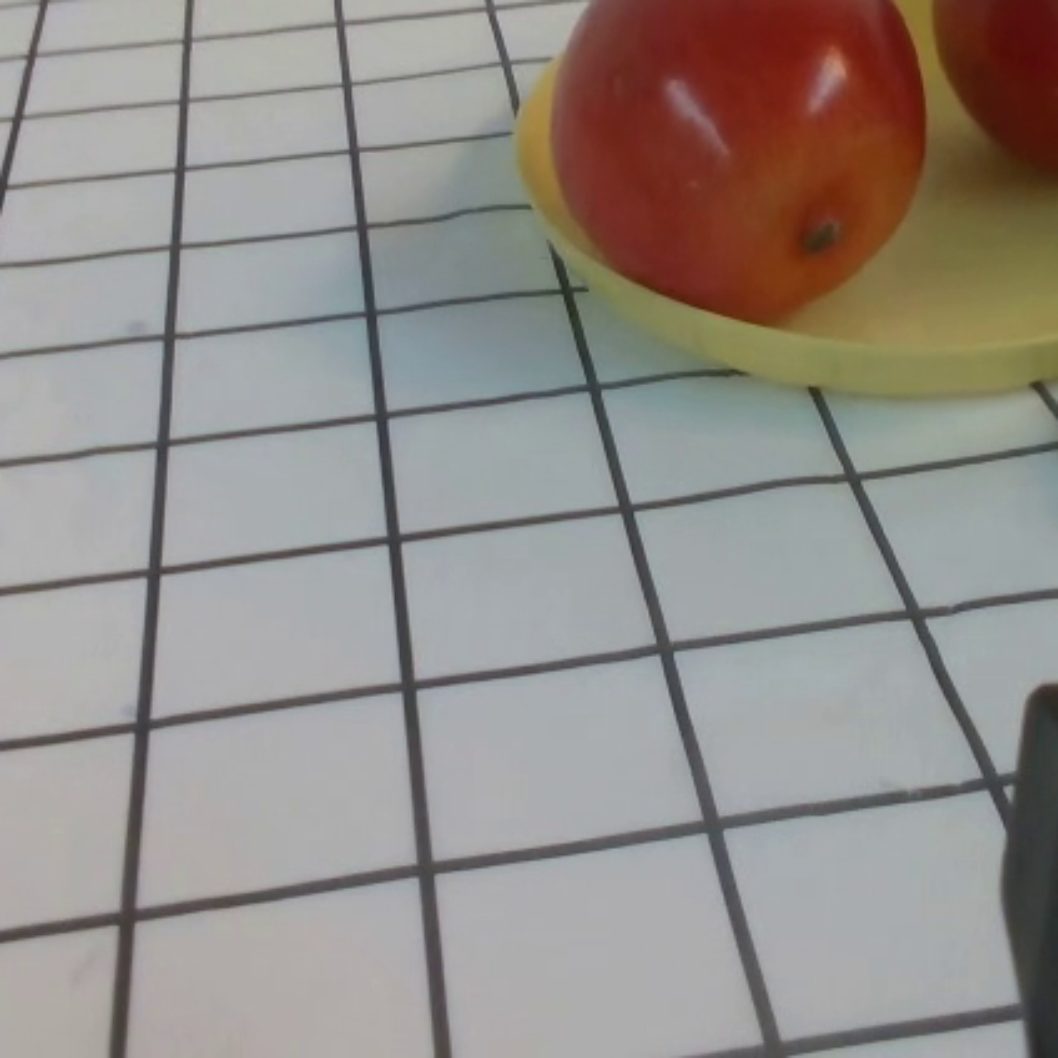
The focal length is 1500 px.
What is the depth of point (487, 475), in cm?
30.7
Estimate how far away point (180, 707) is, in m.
0.267
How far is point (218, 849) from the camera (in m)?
0.245
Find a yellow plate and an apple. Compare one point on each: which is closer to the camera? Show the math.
Yellow plate: at (1014, 278), depth ≈ 34.4 cm
Apple: at (737, 86), depth ≈ 28.6 cm
Compare the depths: 28.6 < 34.4
Closer: apple
